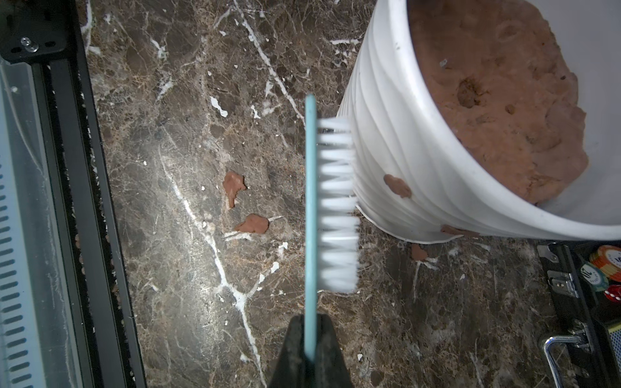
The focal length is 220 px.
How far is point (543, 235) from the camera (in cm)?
9.9
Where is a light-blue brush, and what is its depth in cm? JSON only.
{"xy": [326, 148], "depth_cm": 8.8}
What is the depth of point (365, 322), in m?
0.255
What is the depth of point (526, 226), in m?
0.094
